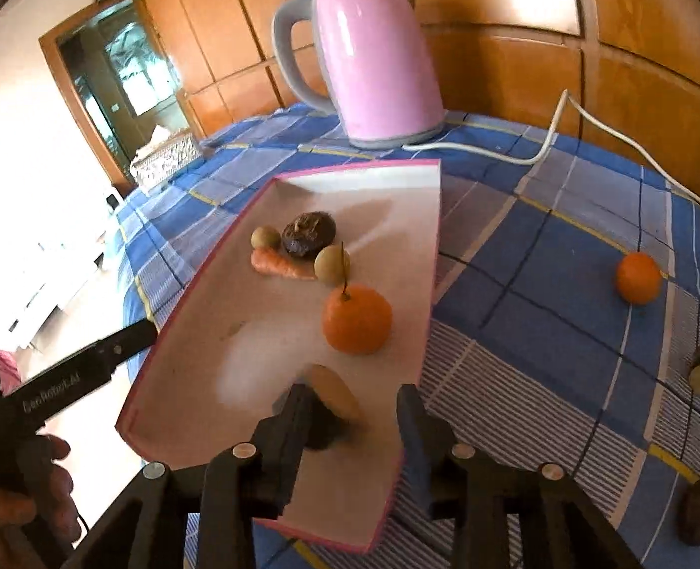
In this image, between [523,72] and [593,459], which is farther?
[523,72]

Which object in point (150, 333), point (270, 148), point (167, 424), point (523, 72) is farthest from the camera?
point (270, 148)

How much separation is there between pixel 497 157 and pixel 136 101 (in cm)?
439.3

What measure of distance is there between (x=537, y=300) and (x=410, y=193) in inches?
6.04

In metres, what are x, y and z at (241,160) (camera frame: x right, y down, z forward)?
(-0.199, -0.233, 0.515)

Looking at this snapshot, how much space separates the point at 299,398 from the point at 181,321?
0.165 m

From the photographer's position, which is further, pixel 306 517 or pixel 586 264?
pixel 586 264

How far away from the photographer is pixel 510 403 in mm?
138

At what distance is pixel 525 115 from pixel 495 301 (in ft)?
1.189

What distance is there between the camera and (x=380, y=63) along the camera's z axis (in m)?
0.287

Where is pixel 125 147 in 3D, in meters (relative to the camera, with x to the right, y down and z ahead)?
(-2.790, -1.788, 2.811)

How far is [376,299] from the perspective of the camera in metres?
0.163

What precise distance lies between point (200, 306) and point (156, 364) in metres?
0.062

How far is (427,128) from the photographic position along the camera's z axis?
343mm

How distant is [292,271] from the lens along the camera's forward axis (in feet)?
0.749

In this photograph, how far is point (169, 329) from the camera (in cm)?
20.3

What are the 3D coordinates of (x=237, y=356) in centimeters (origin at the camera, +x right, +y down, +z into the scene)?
(-7.8, 4.9, 19.8)

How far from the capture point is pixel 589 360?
13.9cm

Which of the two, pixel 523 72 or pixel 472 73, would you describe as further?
pixel 472 73

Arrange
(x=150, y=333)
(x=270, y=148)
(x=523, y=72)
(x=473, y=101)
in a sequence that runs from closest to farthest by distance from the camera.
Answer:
(x=150, y=333), (x=523, y=72), (x=473, y=101), (x=270, y=148)

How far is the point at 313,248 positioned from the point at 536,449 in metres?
0.201

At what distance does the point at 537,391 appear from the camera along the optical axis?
13.7 cm

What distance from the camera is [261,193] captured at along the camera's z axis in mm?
308
